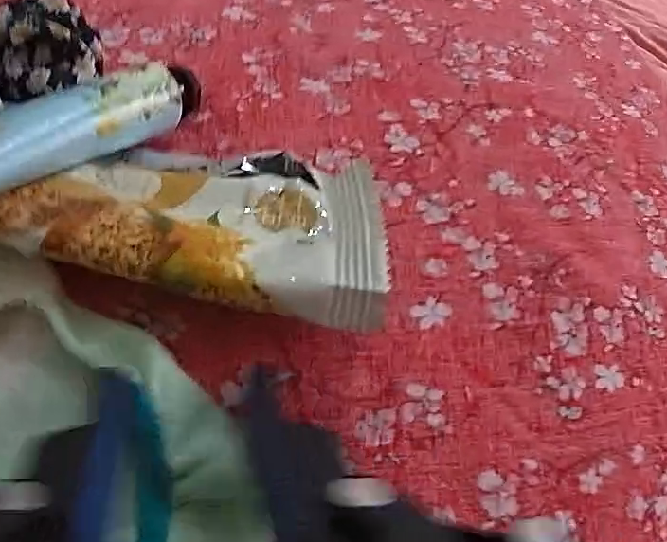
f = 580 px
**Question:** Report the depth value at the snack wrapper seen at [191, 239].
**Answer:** Approx. 12.8 centimeters

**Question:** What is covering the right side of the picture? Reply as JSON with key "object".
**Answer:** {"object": "red floral cloth"}

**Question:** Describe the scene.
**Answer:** Several items are gathered on the left side of a cloth patterned with small blossoms. They include a packaged snack, a light blue tube with a dark cap, a dark floral item and some pale green fabric. Blurry dark gripper parts show along the bottom edge.

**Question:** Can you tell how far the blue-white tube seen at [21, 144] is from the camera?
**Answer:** Approx. 12.7 centimeters

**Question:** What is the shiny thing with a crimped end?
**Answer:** A sealed snack packet

